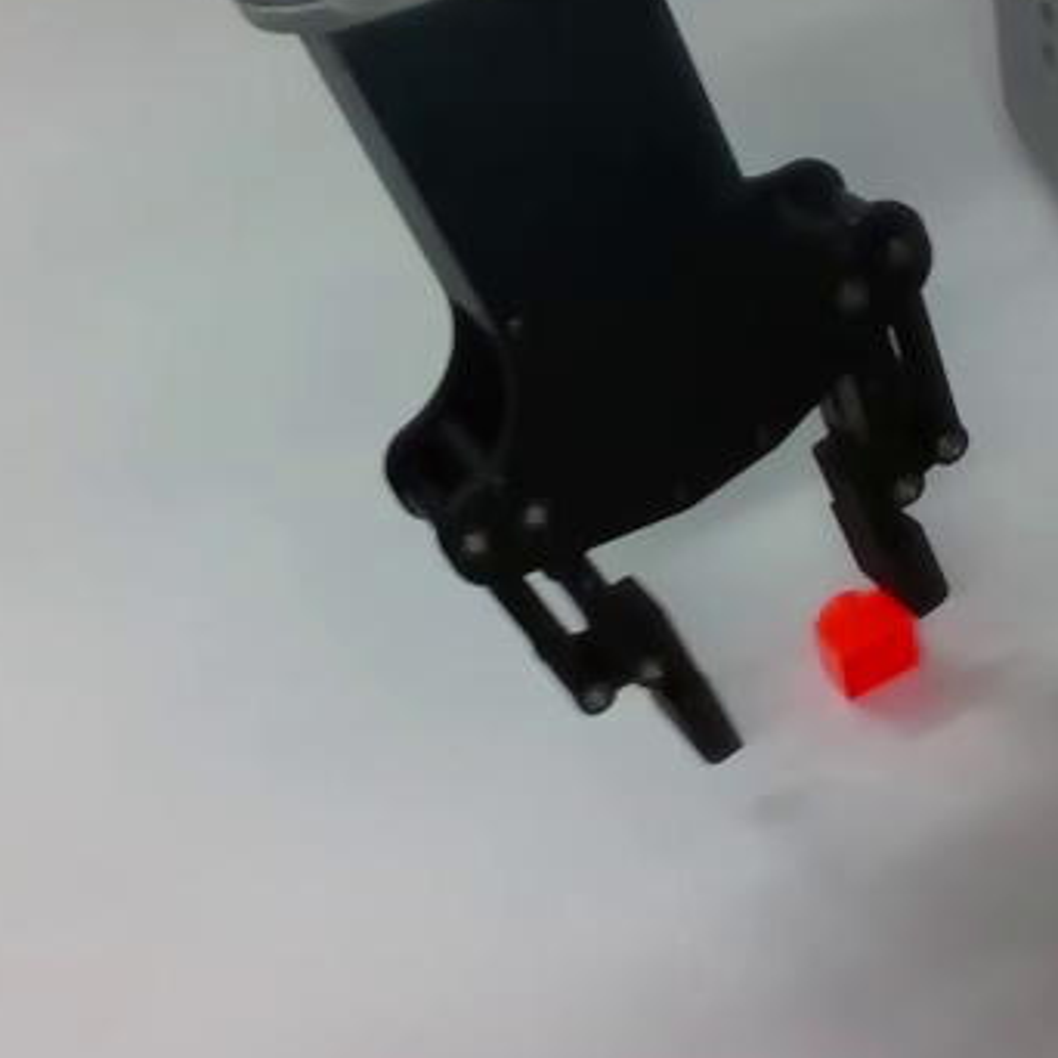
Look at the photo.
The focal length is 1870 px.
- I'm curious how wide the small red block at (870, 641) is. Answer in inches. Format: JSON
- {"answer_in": 0.7}
